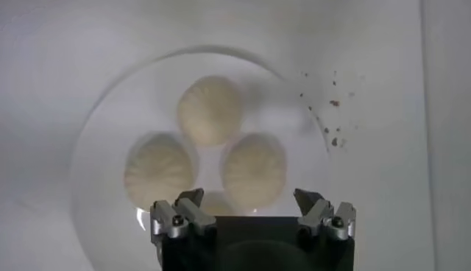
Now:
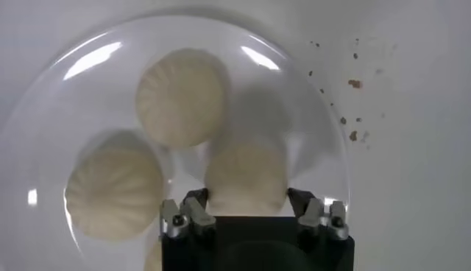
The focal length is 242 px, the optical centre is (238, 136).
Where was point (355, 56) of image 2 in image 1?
[334, 83]
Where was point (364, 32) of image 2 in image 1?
[341, 66]
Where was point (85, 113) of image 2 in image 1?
[136, 119]
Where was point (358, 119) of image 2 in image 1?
[337, 129]
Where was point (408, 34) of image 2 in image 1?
[372, 68]
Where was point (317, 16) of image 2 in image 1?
[306, 54]
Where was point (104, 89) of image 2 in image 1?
[151, 103]
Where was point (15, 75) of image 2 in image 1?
[85, 92]
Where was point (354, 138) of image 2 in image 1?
[335, 144]
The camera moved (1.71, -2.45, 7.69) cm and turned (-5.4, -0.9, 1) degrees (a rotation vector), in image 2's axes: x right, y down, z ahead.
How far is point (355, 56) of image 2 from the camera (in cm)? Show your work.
Match in image 1: (334, 83)
Lens distortion: small
With the camera's turn undone = (334, 83) rotated by (5.4, 0.9, -1) degrees = (340, 56)
Shift in x = 340 - 355 = -15 px
Pixels from centre = 340 - 238 = 102 px
Depth = (focal length * move right - pixels from centre * move ahead) / shift = (242 * 1.71 - 102 * 7.69) / (-15) = (413.82 - 784.38) / (-15) = -370.56 / (-15) = 24.7 cm
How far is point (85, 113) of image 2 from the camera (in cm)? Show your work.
Match in image 1: (136, 119)
Lens distortion: small
With the camera's turn undone = (136, 119) rotated by (5.4, 0.9, -1) degrees = (139, 98)
Shift in x = 139 - 85 = 54 px
Pixels from centre = 139 - 238 = -99 px
Depth = (focal length * move right - pixels from centre * move ahead) / shift = (242 * 1.71 - (-99) * 7.69) / 54 = (413.82 - (-761.31)) / 54 = 1175.13 / 54 = 21.8 cm
